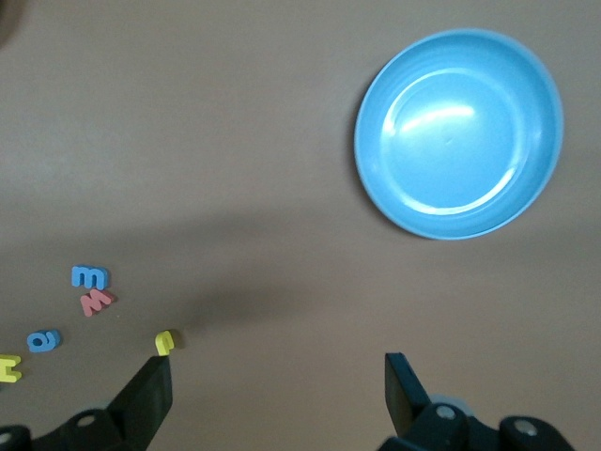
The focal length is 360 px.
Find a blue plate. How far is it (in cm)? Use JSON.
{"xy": [460, 129], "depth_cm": 36.5}
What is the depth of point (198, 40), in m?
0.363
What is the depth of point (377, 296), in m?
0.403
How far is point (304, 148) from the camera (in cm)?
37.8
